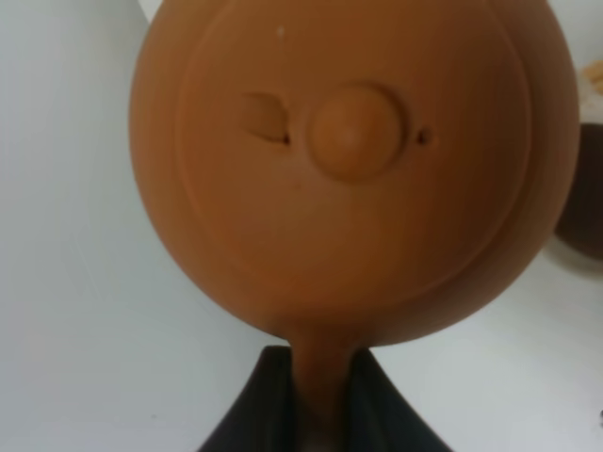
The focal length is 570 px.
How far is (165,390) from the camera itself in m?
0.446

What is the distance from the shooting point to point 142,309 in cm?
44.8

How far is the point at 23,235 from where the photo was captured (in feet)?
1.393

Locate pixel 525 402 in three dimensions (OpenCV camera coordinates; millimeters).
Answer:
(112, 89, 286)

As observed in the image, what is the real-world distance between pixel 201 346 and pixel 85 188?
0.153 meters

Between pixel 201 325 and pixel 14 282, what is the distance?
5.55 inches

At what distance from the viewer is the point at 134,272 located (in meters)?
0.449

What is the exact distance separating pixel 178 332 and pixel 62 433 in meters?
0.108

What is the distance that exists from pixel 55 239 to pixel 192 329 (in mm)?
125

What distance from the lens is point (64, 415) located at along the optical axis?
0.428m

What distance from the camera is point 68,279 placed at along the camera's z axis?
17.01 inches

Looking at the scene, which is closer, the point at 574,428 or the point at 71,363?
the point at 574,428

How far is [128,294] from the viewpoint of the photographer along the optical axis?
445 millimetres

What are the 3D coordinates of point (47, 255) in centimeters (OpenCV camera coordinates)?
(-18.7, 2.4, 42.9)

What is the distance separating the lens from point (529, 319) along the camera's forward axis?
0.268 m

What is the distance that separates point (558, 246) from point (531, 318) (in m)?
0.048

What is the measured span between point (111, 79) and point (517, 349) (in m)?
0.366

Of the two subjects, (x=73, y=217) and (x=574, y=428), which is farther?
(x=73, y=217)

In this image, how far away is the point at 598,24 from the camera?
0.203 metres

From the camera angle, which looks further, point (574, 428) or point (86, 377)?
point (86, 377)

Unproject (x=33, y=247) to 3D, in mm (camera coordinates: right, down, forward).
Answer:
(-196, 18, 426)
